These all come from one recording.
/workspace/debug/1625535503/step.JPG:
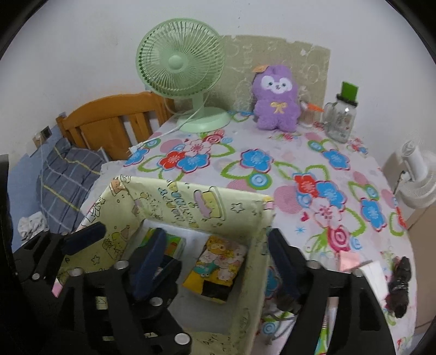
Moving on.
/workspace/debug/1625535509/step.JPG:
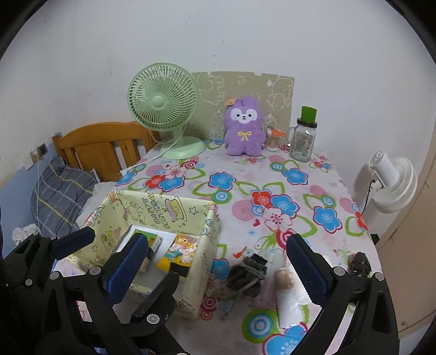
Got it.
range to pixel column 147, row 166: 53.1 centimeters
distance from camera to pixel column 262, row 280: 23.3 centimeters
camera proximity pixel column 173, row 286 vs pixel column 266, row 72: pixel column 173, row 286
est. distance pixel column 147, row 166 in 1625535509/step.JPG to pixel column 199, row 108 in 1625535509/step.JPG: 30.7 centimeters
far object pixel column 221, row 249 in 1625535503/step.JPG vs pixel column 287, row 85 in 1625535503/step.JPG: pixel column 287, row 85 in 1625535503/step.JPG
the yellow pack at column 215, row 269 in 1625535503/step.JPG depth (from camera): 17.0 centimeters
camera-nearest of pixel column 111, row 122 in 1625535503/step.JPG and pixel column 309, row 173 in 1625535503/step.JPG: pixel column 309, row 173 in 1625535503/step.JPG
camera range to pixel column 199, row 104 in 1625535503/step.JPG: 46.0 centimeters
